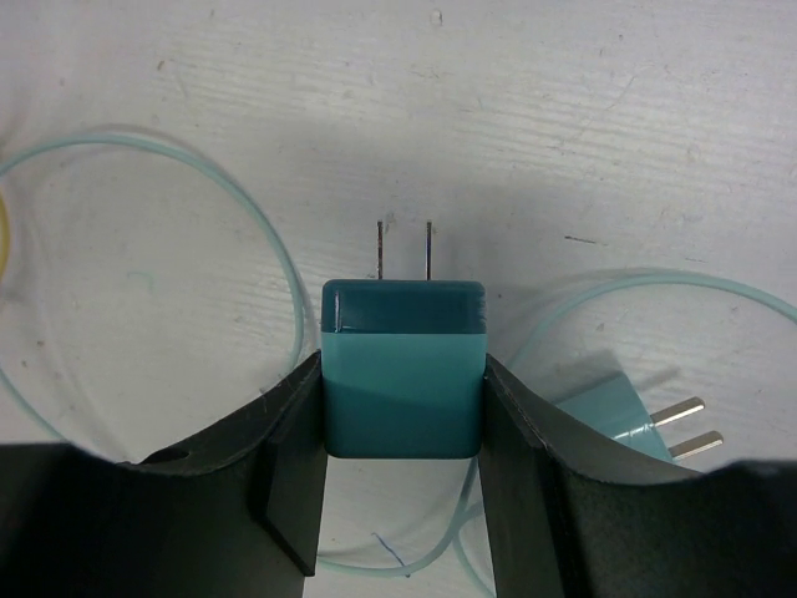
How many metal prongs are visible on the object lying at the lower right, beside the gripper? Two metal prongs are visible on that object.
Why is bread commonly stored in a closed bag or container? A closed bag or container helps to prevent the bread from drying out.
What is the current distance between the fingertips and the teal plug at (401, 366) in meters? 0.026 meters
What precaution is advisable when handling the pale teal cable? Avoid kinking or pulling it sharply.
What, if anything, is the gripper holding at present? The gripper is holding a teal, block-shaped plug between its two black fingers.
